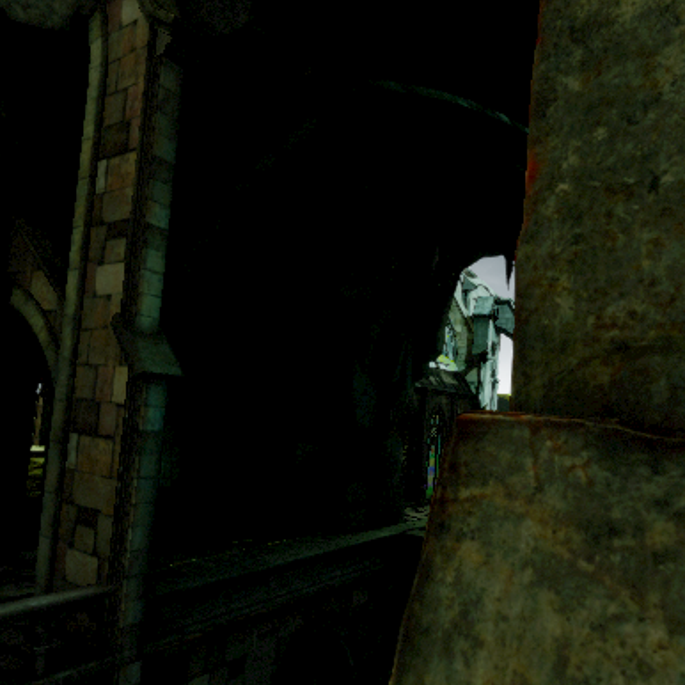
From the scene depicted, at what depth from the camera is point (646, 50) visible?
2.91ft

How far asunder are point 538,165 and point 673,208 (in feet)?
0.77

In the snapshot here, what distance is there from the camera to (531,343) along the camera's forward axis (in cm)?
92

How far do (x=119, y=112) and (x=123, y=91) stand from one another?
16.4 inches

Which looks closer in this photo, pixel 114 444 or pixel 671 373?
pixel 671 373

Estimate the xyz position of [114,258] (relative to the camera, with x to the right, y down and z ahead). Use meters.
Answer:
(-4.21, -1.51, 11.14)

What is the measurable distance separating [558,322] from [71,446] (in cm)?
1184

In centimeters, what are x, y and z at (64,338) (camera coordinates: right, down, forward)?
(-542, -2, 1169)

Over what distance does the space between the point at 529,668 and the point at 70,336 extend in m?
12.2

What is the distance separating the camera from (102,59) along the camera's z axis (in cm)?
1224

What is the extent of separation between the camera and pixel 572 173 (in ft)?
3.05

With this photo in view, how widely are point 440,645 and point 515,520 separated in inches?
8.2

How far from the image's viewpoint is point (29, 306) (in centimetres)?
1291

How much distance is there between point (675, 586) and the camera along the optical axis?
658mm

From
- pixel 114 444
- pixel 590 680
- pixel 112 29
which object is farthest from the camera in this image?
pixel 112 29

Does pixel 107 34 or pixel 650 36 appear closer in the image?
pixel 650 36

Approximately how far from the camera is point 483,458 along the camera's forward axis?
883 millimetres

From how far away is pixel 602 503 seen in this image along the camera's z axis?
756mm

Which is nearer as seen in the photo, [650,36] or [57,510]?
[650,36]

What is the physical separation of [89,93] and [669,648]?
45.8ft

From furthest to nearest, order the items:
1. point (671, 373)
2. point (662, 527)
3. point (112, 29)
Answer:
point (112, 29)
point (671, 373)
point (662, 527)

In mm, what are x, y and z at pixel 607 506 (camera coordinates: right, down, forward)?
(371, 231, 750)

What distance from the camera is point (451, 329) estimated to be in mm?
33639
